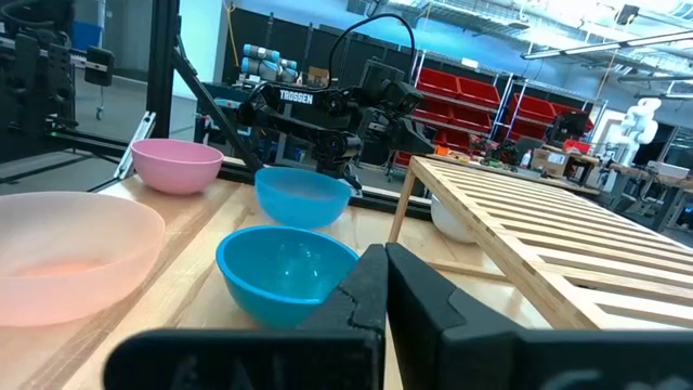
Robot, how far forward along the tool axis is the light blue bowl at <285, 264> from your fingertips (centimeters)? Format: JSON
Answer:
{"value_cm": 27.0}
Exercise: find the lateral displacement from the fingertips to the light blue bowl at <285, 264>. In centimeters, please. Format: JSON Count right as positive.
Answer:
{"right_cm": -8.7}
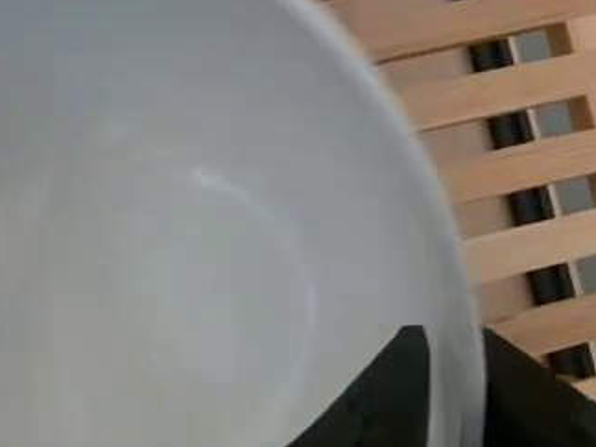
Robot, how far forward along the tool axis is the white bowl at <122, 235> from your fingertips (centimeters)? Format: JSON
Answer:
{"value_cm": 4.0}
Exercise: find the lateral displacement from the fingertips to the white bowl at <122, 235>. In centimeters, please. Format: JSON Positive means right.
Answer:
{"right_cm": -7.3}
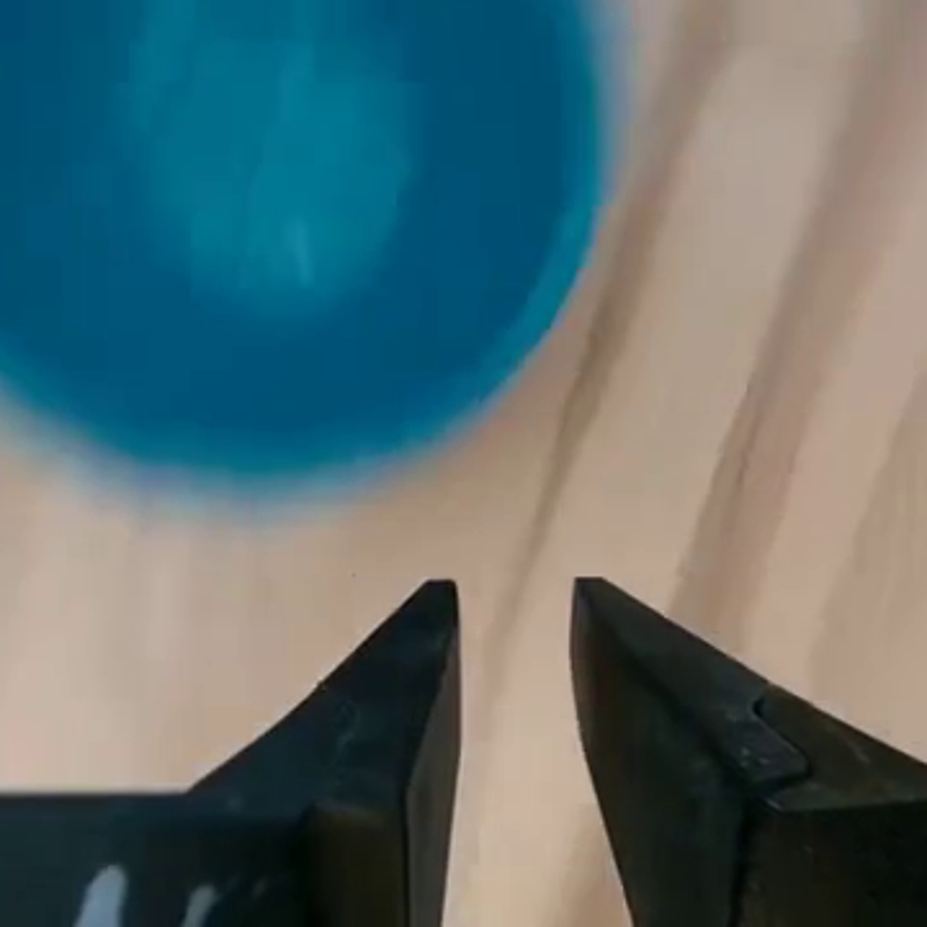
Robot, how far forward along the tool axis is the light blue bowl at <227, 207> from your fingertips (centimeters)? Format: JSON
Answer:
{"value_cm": 13.8}
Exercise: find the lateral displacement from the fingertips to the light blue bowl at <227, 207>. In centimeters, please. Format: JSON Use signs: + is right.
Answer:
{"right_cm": -6.9}
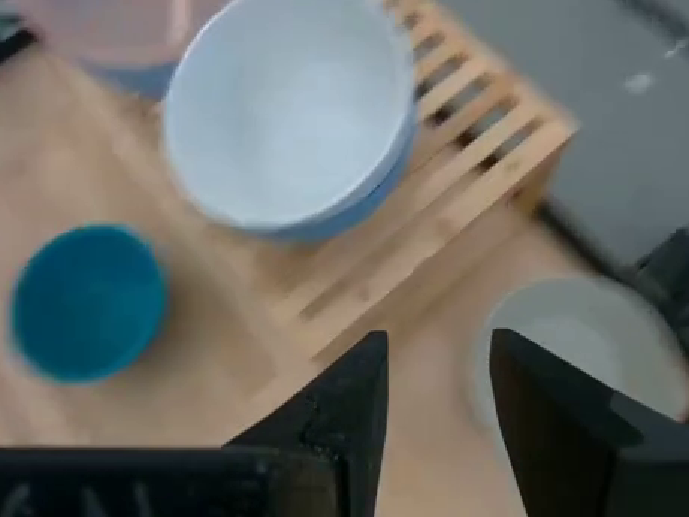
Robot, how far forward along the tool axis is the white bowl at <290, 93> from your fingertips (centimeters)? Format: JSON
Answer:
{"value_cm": 23.8}
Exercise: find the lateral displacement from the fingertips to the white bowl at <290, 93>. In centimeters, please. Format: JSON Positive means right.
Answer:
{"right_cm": -7.6}
